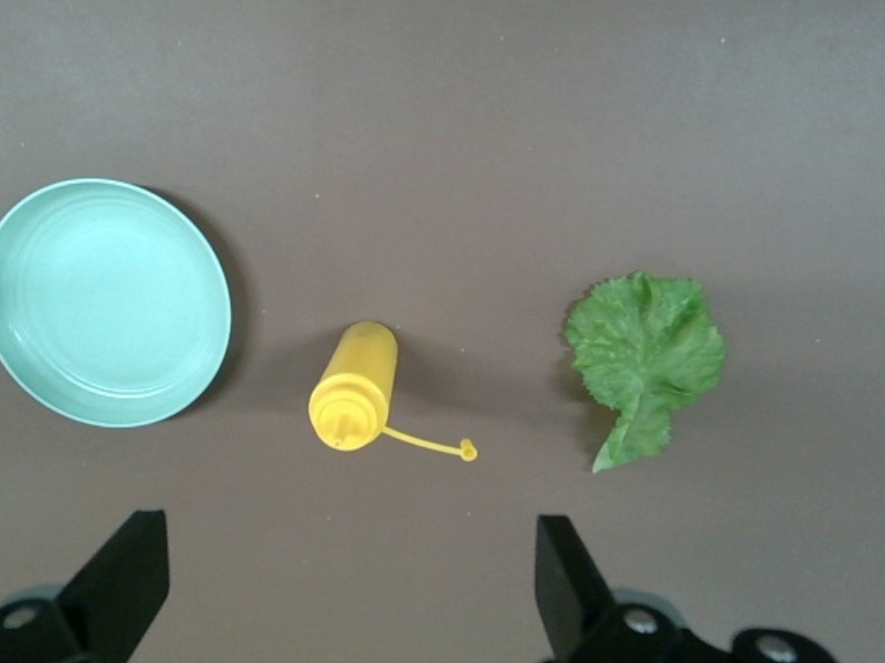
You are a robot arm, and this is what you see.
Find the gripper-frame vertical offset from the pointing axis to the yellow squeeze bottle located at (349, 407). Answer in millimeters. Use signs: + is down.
+24
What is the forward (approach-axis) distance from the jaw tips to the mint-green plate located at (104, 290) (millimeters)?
346
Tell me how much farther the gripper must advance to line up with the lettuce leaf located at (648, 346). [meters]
0.323
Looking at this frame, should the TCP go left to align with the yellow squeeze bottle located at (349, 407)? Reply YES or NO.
YES.
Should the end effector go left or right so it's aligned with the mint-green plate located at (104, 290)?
left
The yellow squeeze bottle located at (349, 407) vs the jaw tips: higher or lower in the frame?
Higher.
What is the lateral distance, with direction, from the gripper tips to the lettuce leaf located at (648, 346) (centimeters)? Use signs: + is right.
+20.9
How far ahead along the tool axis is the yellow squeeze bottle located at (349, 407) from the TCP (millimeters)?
196
